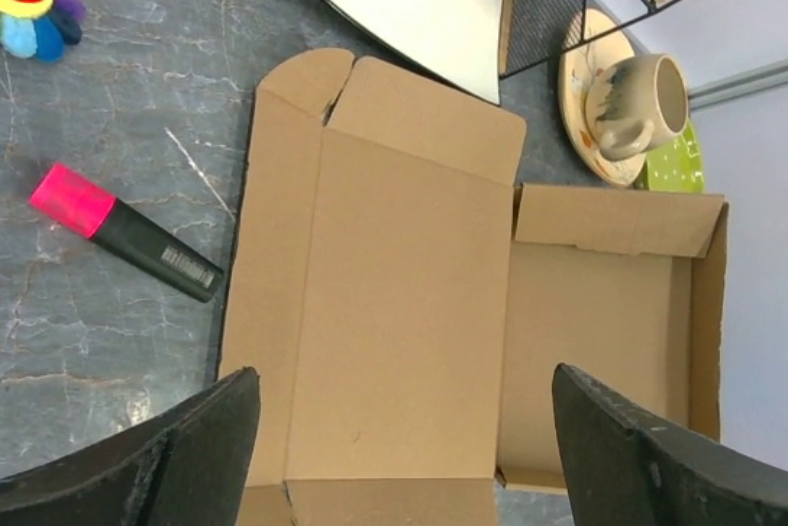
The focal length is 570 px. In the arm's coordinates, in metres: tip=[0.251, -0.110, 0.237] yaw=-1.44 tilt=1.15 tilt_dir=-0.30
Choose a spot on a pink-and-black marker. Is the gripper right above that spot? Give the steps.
Pink-and-black marker: pixel (65, 196)
Where the gripper would land: (131, 372)
Gap right in the picture ≈ -0.041 m
Gap up in the picture ≈ 0.088 m
Picture right, in the arm's axes = (cos(yaw), sin(yaw)) = (cos(-1.44), sin(-1.44)) = (0.130, -0.991)
Picture up, in the arm's axes = (-sin(yaw), cos(yaw)) = (0.991, 0.130)
Move = gap right × picture right + gap up × picture up = -0.041 × (0.130, -0.991) + 0.088 × (0.991, 0.130) = (0.082, 0.052) m
Target = tip + move = (0.251, -0.110) + (0.082, 0.052) = (0.333, -0.058) m
Distance to move = √(0.082² + 0.052²) = 0.097 m
Lined up (within 0.02 m)? 0.097 ≥ 0.02, so no
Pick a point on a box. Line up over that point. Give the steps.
Box: pixel (391, 315)
Where the gripper would land: (131, 372)
Gap right in the picture ≈ 0.188 m
Gap up in the picture ≈ 0.041 m
Picture right, in the arm's axes = (cos(yaw), sin(yaw)) = (cos(-1.44), sin(-1.44)) = (0.130, -0.991)
Picture up, in the arm's axes = (-sin(yaw), cos(yaw)) = (0.991, 0.130)
Move = gap right × picture right + gap up × picture up = 0.188 × (0.130, -0.991) + 0.041 × (0.991, 0.130) = (0.065, -0.181) m
Target = tip + move = (0.251, -0.110) + (0.065, -0.181) = (0.316, -0.291) m
Distance to move = √(0.065² + (-0.181)²) = 0.192 m
Lined up before moving (within 0.02 m)? 0.192 ≥ 0.02, so no
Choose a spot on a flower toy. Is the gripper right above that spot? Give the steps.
Flower toy: pixel (15, 0)
Where the gripper would land: (131, 372)
Gap right in the picture ≈ -0.067 m
Gap up in the picture ≈ 0.177 m
Picture right, in the arm's axes = (cos(yaw), sin(yaw)) = (cos(-1.44), sin(-1.44)) = (0.130, -0.991)
Picture up, in the arm's axes = (-sin(yaw), cos(yaw)) = (0.991, 0.130)
Move = gap right × picture right + gap up × picture up = -0.067 × (0.130, -0.991) + 0.177 × (0.991, 0.130) = (0.167, 0.089) m
Target = tip + move = (0.251, -0.110) + (0.167, 0.089) = (0.418, -0.021) m
Distance to move = √(0.167² + 0.089²) = 0.189 m
Lined up (within 0.02 m)? 0.189 ≥ 0.02, so no
